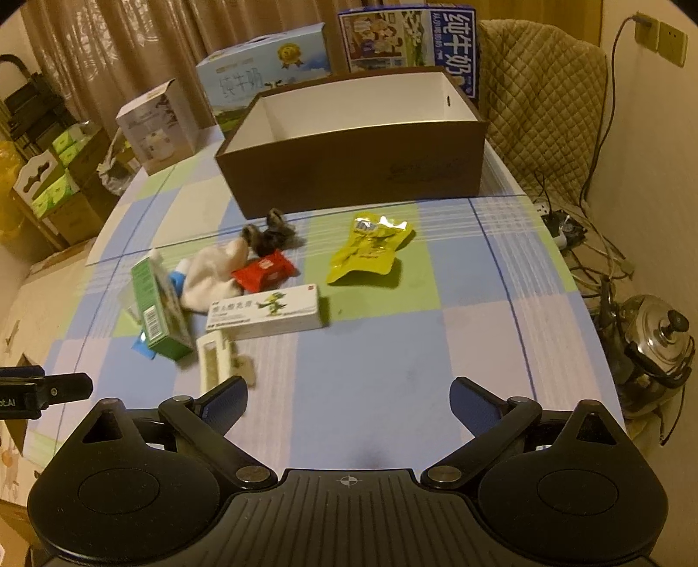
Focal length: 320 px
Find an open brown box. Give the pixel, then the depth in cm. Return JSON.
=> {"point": [349, 173], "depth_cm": 38}
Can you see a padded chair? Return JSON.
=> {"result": true}
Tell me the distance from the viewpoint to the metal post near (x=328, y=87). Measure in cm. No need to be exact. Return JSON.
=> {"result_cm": null}
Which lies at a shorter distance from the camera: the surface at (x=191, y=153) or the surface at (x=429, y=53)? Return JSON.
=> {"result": "surface at (x=429, y=53)"}
